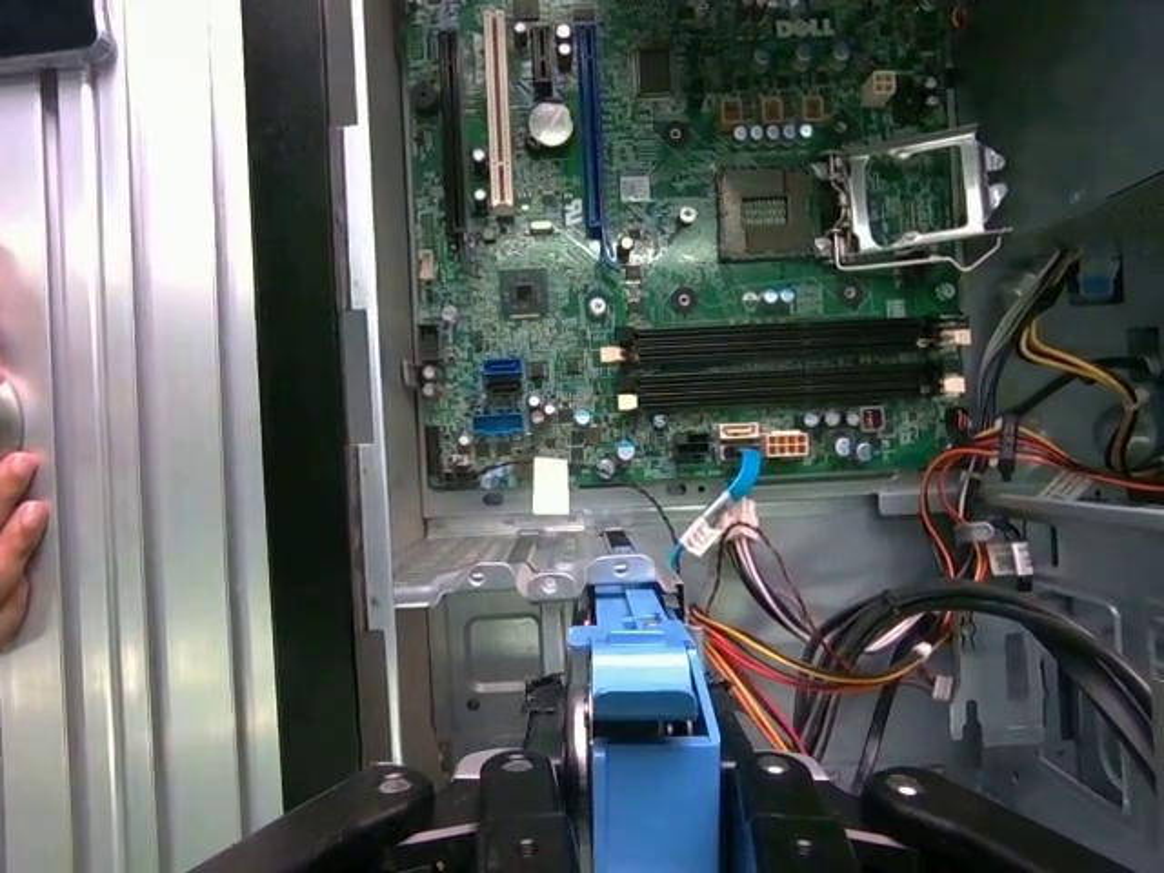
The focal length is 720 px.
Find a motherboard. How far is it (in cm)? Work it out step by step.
Location: (648, 308)
Endpoints: (414, 245), (921, 234)
Span in pixels = sqrt((921 - 414)^2 + (245 - 234)^2) = 507 px
Physical span: about 22.7 cm
Distance = focal length * physical span / span in pixels = 720 * 22.7 / 507 = 32.2 cm
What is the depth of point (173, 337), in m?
0.35
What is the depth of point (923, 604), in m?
0.28
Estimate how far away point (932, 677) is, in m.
0.34
